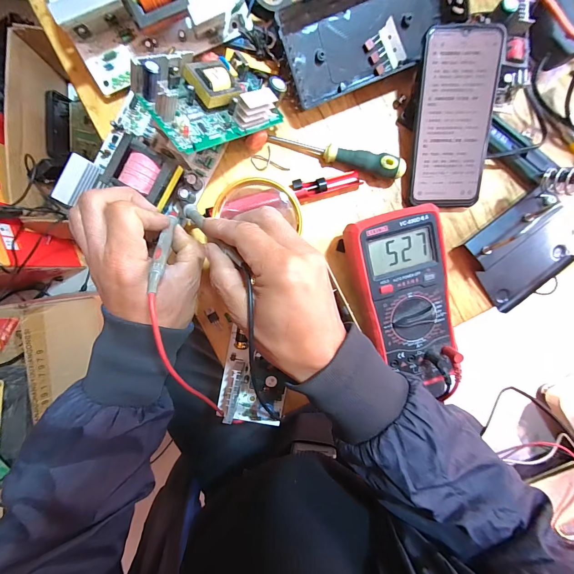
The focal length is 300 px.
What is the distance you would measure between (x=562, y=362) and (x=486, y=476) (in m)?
0.926

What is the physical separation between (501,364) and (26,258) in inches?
55.76

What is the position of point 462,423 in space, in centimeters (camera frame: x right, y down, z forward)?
(15.4, 11.9, 26.3)

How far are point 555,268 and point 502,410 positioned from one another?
0.886 meters

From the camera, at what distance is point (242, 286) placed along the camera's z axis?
220 millimetres

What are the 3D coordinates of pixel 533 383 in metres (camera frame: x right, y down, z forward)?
(0.788, 0.307, 0.959)

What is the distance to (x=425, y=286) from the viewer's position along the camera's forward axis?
0.298 meters

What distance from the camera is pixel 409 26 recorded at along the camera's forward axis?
0.306 m

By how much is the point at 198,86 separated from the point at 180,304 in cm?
18.4

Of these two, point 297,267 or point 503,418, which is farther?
point 503,418

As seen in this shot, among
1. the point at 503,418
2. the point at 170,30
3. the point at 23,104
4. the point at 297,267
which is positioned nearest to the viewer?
the point at 297,267

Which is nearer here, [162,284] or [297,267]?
[297,267]

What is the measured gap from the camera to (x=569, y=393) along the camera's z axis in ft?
2.868

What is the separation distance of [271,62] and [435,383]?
14.73 inches

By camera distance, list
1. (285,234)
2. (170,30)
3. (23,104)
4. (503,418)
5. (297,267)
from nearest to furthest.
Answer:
1. (297,267)
2. (285,234)
3. (170,30)
4. (23,104)
5. (503,418)

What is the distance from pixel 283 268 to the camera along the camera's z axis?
0.192m

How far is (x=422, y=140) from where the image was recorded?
0.309 m

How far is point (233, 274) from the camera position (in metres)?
0.225

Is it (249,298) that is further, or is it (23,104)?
(23,104)

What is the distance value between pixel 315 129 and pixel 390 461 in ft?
1.047

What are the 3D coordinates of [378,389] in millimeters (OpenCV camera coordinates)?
(70, 78, 230)

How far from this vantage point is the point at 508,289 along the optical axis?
13.61 inches

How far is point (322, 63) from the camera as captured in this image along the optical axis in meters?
0.308
